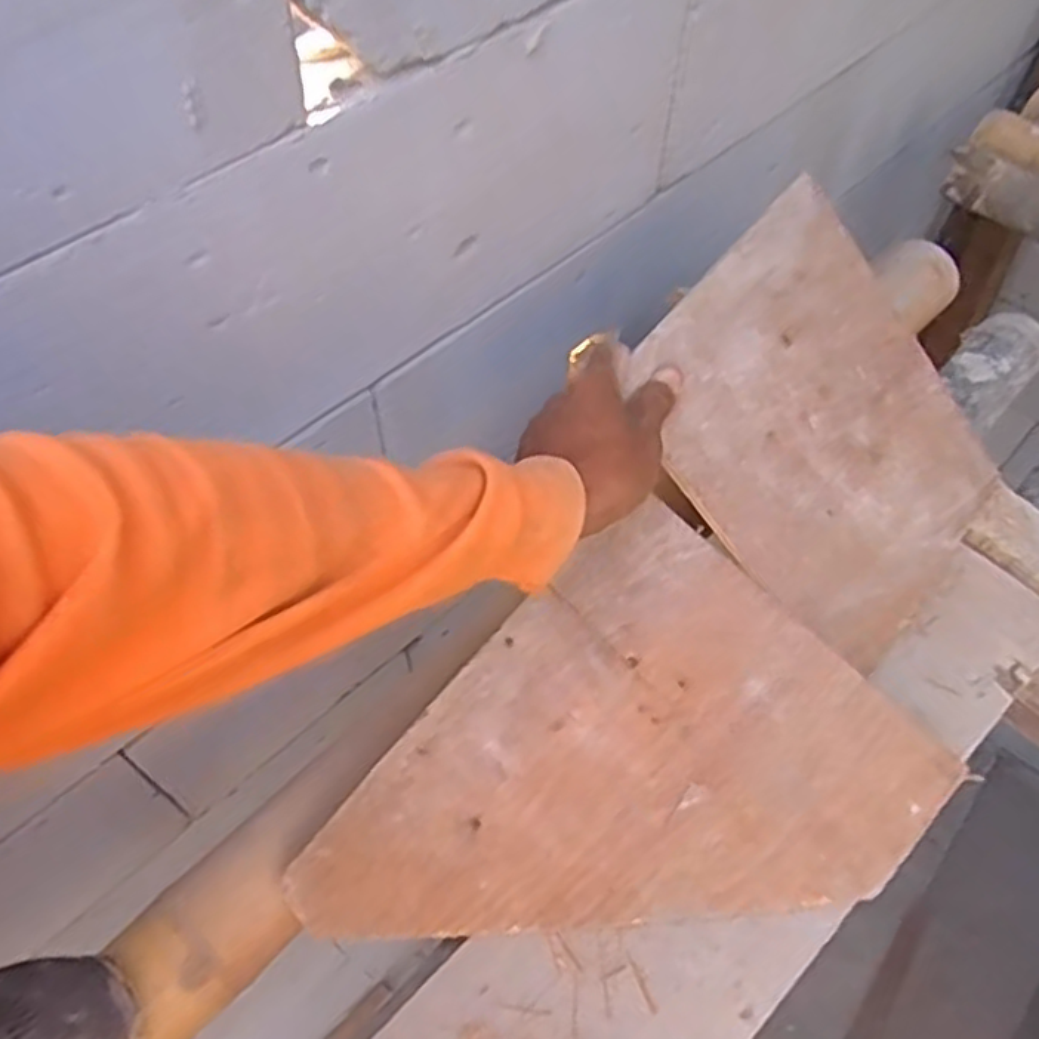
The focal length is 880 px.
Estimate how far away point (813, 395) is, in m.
0.554
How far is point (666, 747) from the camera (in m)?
0.485
